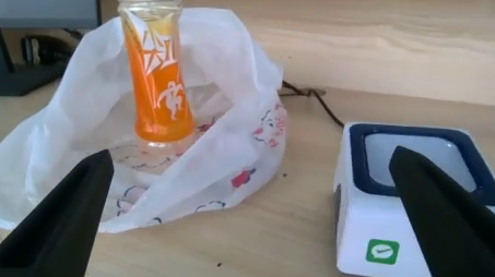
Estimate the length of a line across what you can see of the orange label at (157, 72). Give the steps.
Actual size ≈ 12.7 cm
Endpoints: (151, 21), (166, 141)
Apparent size = sqrt((166 - 151)^2 + (141 - 21)^2) = 121 px
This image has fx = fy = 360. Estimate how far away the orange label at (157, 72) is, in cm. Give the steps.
Depth = focal length * actual size / apparent size = 360 * 12.7 / 121 = 37.8 cm
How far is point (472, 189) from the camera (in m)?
0.233
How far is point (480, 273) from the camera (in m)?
0.076
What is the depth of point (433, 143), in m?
0.278
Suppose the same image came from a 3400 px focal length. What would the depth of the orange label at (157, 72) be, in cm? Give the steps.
Depth = focal length * actual size / apparent size = 3400 * 12.7 / 121 = 356.9 cm
